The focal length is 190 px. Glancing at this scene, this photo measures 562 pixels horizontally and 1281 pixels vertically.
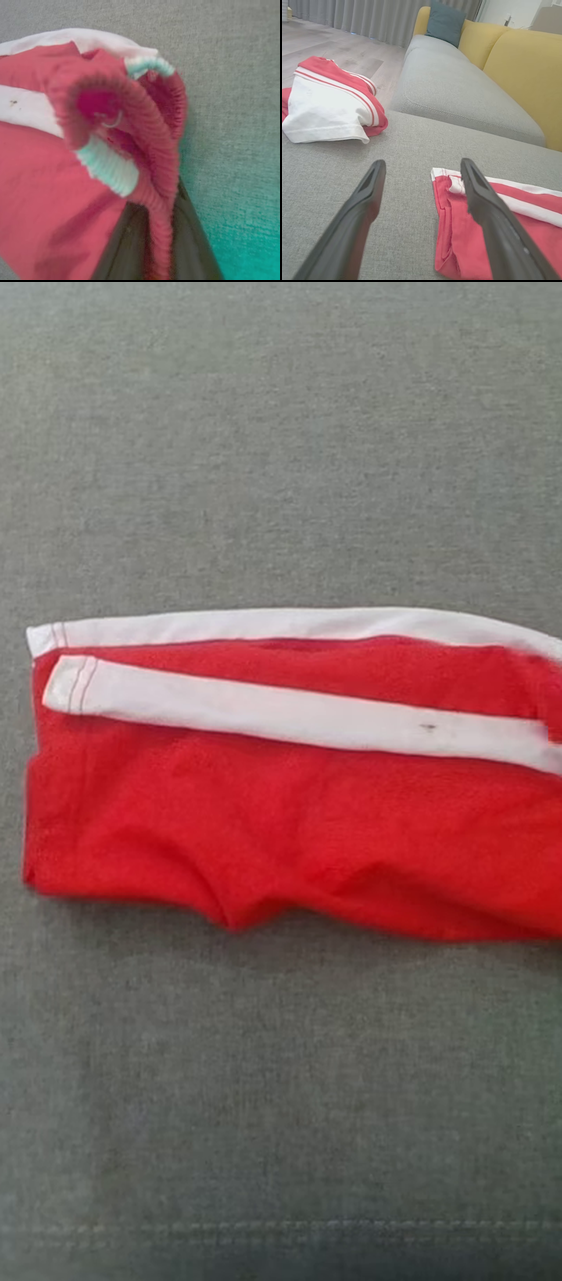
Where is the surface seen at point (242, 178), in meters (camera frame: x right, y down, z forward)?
(0.046, 0.017, 0.082)

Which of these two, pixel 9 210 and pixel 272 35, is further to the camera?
pixel 9 210

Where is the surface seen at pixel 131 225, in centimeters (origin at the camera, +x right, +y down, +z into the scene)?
(-0.3, 3.1, 6.9)

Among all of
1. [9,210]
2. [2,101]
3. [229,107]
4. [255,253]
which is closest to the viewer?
[255,253]

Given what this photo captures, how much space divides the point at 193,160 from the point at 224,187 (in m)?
0.019

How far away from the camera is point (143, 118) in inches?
2.83

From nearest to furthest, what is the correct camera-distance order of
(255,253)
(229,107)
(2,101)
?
(255,253)
(229,107)
(2,101)

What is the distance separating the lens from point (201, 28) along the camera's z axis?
0.368 feet

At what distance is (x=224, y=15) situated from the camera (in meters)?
0.109

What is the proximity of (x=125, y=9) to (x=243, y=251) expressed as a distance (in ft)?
0.548

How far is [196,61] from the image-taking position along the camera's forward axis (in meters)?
0.107

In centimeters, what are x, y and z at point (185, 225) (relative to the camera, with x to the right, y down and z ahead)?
(1.6, 3.0, 6.4)

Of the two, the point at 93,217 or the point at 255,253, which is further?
the point at 93,217

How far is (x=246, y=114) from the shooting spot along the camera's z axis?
88 millimetres

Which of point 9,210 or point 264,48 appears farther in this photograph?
point 9,210

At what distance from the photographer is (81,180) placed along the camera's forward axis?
0.105m

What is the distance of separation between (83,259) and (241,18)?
151 mm

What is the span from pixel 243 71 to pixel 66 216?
11.6 cm

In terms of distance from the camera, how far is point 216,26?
10.8 centimetres

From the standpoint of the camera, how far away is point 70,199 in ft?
0.335

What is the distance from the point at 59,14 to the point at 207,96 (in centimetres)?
15.9

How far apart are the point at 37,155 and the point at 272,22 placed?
0.150 meters

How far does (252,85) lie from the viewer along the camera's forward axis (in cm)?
9.1
